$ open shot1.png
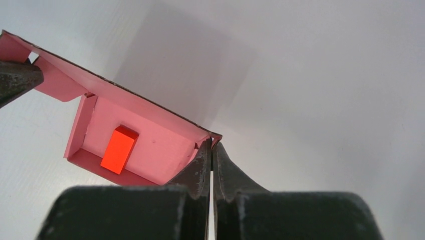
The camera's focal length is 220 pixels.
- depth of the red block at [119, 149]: 10 in
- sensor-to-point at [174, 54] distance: 10 in
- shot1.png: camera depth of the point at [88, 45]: 10 in
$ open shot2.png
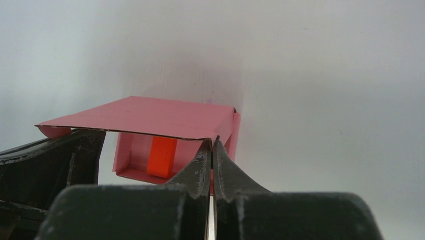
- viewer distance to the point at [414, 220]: 8 in
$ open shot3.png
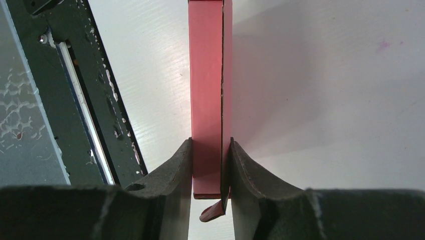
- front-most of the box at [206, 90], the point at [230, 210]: The box at [206, 90]
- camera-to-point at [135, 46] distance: 10 in
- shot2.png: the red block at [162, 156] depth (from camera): 10 in
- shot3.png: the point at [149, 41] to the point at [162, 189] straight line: 8 in
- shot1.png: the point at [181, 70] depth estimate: 10 in
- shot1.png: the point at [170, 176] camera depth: 10 in
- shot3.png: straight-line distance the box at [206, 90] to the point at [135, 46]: 6 in
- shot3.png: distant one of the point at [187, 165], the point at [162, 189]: The point at [187, 165]
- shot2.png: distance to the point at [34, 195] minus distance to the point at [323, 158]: -3 in
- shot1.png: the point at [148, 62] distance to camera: 10 in
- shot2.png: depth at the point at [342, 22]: 9 in
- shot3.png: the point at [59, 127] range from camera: 11 in
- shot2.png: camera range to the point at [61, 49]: 12 in
